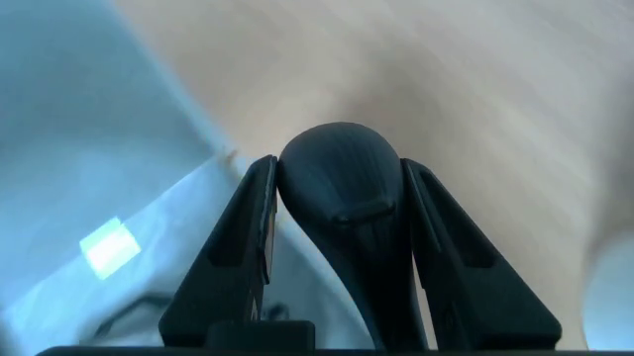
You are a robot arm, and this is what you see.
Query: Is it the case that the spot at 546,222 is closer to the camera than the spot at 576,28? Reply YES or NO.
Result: YES
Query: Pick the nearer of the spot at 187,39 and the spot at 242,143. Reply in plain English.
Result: The spot at 242,143 is nearer.
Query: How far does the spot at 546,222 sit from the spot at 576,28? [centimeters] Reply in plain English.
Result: Best guess: 25.7 centimeters.
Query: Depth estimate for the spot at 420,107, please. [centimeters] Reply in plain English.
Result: Estimated at 33.0 centimeters.
